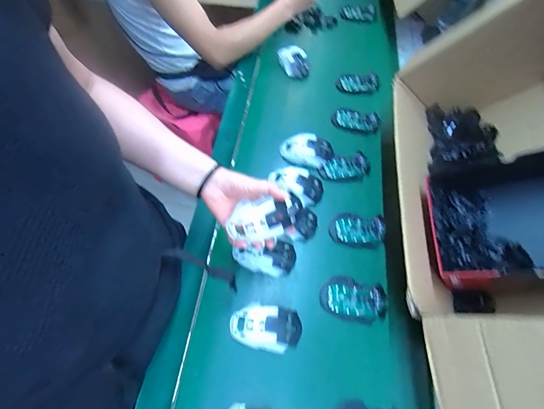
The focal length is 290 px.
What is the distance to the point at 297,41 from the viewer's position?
35.99 inches

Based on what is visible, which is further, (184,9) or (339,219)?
(184,9)

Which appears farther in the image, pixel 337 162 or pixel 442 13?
pixel 442 13

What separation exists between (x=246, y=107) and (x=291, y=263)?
0.42m

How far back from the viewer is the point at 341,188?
2.066 feet

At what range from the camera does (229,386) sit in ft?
1.67

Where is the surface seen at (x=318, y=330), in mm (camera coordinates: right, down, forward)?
(82, 224, 506)

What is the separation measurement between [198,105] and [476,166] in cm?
88.0

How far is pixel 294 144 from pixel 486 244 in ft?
1.32

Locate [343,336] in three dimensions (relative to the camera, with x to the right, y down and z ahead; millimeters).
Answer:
(123, 227, 492)

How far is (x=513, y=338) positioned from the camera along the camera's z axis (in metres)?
0.32

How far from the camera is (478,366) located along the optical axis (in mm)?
344

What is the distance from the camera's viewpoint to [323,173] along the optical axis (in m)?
0.63

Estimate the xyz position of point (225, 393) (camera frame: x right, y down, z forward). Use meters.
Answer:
(-0.082, 0.334, 0.504)

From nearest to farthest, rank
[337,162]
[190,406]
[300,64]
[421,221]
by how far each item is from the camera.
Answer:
[190,406]
[421,221]
[337,162]
[300,64]

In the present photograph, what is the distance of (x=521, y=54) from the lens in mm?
612

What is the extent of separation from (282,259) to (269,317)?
0.11 m

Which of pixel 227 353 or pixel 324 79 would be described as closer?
pixel 227 353

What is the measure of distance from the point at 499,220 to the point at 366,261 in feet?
0.83

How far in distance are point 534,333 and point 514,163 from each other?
0.26 meters

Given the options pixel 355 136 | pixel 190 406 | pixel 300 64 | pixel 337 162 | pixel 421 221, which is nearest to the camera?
pixel 190 406

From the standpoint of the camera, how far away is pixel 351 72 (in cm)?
80.6

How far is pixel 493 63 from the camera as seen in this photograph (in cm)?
68.4
